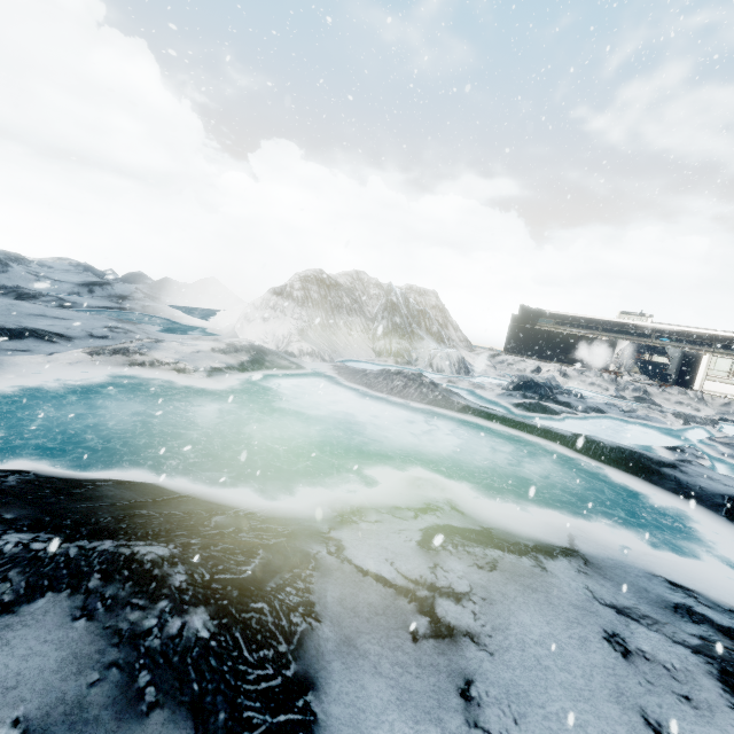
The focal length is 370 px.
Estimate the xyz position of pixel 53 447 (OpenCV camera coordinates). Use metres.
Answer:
(-5.83, 1.50, 6.82)

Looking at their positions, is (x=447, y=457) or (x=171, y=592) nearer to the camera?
(x=171, y=592)

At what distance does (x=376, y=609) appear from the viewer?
3850 millimetres

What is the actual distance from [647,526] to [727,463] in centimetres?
883

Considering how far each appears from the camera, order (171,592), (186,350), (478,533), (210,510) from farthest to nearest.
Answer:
(186,350), (478,533), (210,510), (171,592)

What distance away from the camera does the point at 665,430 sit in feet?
54.5

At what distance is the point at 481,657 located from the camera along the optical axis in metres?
3.44

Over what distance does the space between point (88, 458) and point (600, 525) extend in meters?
9.55

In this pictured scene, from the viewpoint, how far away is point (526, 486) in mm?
8469

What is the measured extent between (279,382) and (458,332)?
22.1 meters

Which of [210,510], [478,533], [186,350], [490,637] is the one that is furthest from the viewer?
[186,350]

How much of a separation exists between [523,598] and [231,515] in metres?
3.56

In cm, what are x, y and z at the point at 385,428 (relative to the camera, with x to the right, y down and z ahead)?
(57, 184, 1102)

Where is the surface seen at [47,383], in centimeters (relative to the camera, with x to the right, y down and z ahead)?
(-827, 43, 951)

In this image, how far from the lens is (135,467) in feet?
21.3

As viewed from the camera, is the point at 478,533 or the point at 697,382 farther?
the point at 697,382

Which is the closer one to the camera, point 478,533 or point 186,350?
point 478,533

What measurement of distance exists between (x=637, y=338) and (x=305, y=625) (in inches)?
1344

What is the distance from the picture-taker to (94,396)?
9.58m

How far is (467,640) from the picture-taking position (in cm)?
360

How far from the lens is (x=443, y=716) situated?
295 cm

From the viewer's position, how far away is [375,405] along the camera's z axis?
13.3 meters

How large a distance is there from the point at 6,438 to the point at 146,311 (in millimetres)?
23680
